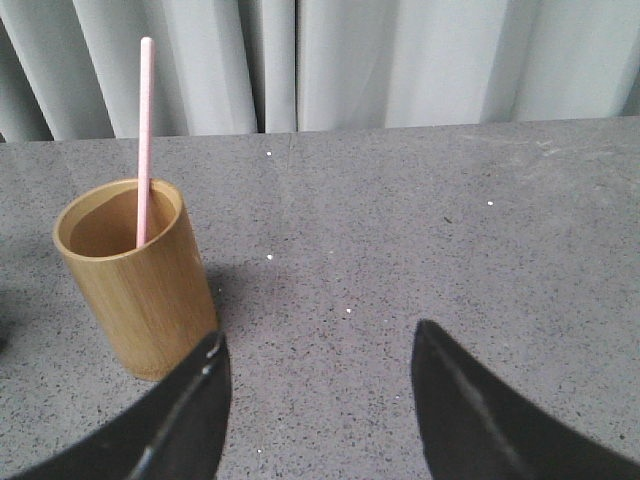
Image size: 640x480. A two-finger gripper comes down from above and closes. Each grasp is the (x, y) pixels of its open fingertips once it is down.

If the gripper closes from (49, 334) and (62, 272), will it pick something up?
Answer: No

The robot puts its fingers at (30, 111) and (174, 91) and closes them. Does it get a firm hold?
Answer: No

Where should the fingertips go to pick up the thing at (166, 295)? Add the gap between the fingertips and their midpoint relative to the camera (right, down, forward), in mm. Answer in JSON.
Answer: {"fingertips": [[57, 271], [201, 246]], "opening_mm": 90, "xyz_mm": [-120, 19, 320]}

